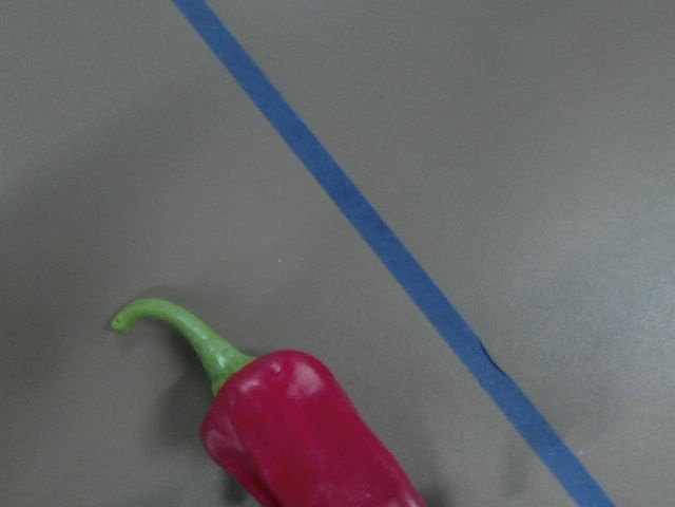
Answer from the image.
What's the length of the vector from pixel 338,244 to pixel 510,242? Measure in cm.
6.3 centimeters
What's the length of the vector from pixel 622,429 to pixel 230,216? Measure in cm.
15.7 centimeters
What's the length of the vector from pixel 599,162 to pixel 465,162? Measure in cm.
5.1 centimeters
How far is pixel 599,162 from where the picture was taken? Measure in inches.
7.3 inches
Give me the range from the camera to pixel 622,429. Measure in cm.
16.9 centimeters
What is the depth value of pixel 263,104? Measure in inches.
7.4 inches
